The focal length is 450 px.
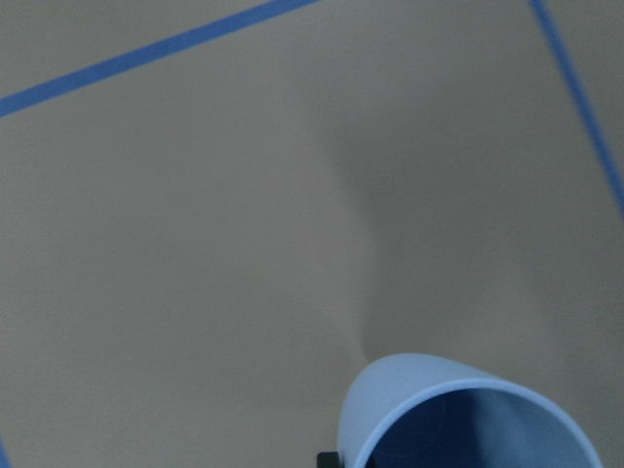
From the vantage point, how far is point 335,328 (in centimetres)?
26.9

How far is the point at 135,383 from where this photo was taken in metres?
0.252

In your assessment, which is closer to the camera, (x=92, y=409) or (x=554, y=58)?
(x=92, y=409)

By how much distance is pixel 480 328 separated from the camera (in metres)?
0.281

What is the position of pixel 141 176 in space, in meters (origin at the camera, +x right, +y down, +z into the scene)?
(-0.098, -0.034, 0.261)

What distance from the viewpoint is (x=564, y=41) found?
0.302 metres

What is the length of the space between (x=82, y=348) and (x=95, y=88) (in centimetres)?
14.8

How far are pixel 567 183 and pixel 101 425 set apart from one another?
318 millimetres

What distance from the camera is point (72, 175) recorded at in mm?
256

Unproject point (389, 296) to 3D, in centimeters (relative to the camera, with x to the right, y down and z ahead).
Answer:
(4.7, 3.6, 27.4)

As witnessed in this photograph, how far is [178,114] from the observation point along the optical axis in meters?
0.266

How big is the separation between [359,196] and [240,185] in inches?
2.83

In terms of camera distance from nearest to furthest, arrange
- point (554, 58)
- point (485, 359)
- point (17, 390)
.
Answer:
point (17, 390), point (485, 359), point (554, 58)

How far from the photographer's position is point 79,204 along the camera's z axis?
0.839ft

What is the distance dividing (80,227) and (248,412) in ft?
0.464

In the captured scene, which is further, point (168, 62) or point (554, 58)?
point (554, 58)

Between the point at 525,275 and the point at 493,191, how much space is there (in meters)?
0.057

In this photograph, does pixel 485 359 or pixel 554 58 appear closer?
pixel 485 359

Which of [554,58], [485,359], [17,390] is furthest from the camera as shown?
[554,58]

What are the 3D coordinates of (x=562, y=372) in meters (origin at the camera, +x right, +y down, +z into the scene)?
(0.157, 0.086, 0.285)

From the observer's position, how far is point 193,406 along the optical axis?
10.05 inches

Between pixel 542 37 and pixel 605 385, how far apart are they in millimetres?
231

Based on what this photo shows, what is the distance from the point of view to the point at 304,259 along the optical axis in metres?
0.270
